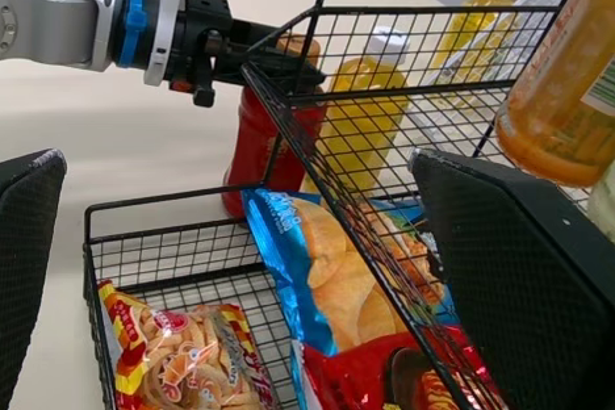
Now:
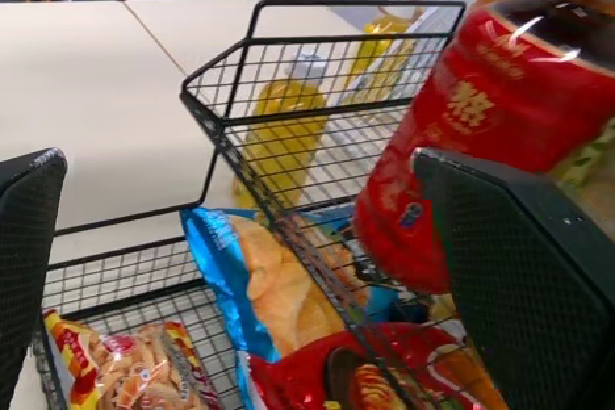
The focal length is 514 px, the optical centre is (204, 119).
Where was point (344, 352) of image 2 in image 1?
[410, 354]
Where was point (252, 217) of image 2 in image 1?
[319, 201]
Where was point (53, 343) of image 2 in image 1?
[105, 313]
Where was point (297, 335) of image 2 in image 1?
[359, 330]
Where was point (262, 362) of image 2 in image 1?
[317, 354]
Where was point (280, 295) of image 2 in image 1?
[343, 285]
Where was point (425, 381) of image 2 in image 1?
hidden
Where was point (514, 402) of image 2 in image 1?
on the gripper
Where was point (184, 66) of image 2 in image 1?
hidden
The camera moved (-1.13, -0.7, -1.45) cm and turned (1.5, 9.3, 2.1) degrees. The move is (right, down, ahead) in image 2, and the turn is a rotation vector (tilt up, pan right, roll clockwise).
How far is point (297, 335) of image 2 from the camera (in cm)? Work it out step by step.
In image 1: (359, 330)
Lens distortion: small
Without the rotation = (359, 330) rotated by (-1.5, -9.3, -2.1) degrees = (280, 334)
Parallax in x = 280 - 297 = -17 px
Pixels from centre = 280 - 204 = 76 px
Depth = (focal length · move right - pixels from centre · move ahead) / parallax = (514 · (-1.13) - 76 · (-1.45)) / (-17) = (-580.82 - (-110.2)) / (-17) = -470.62 / (-17) = 27.7 cm
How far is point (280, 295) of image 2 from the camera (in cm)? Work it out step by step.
In image 1: (343, 285)
Lens distortion: small
Without the rotation = (343, 285) rotated by (-1.5, -9.3, -2.1) degrees = (263, 291)
Parallax in x = 263 - 280 = -17 px
Pixels from centre = 263 - 204 = 59 px
Depth = (focal length · move right - pixels from centre · move ahead) / parallax = (514 · (-1.13) - 59 · (-1.45)) / (-17) = (-580.82 - (-85.55)) / (-17) = -495.27 / (-17) = 29.1 cm
